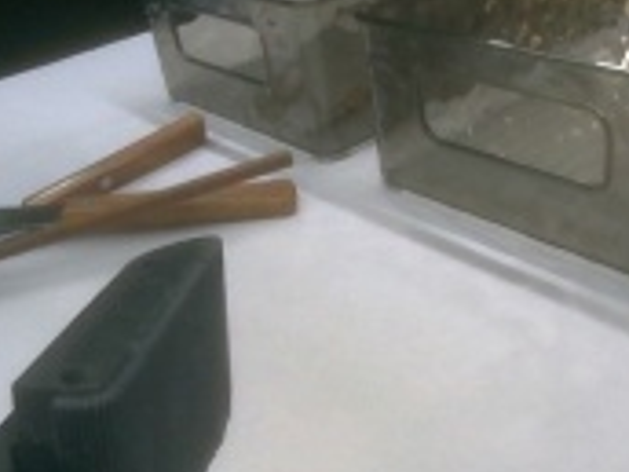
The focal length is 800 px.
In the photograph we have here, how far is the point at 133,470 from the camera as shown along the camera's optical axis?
70 millimetres

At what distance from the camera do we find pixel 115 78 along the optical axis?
1.707 feet

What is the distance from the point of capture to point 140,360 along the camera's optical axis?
2.86 inches

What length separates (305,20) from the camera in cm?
34.4

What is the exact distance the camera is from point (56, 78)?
21.20 inches

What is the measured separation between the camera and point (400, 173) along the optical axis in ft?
1.113

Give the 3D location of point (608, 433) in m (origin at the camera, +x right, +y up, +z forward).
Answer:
(0.082, -0.055, 0.214)

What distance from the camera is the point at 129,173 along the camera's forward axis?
1.275 feet

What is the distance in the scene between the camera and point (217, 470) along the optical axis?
228 mm

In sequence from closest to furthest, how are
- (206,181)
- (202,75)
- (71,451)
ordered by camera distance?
1. (71,451)
2. (206,181)
3. (202,75)

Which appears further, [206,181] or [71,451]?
[206,181]

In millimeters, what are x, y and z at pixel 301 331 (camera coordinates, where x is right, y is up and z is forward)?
(-4, -33, 275)

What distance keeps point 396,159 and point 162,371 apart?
26.8 cm

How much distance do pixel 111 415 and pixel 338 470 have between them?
163mm

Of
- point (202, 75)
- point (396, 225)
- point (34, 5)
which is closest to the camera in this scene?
point (396, 225)

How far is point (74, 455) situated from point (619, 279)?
239 mm

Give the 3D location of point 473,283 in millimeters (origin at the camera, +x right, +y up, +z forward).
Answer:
(58, -17, 282)

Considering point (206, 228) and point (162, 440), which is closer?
point (162, 440)

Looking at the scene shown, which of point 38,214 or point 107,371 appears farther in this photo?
point 38,214

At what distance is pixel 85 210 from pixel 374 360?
154 mm

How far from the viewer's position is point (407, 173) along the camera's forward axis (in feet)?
1.099

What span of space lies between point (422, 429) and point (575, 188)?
0.333ft

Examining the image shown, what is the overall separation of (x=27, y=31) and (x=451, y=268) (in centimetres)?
49.0
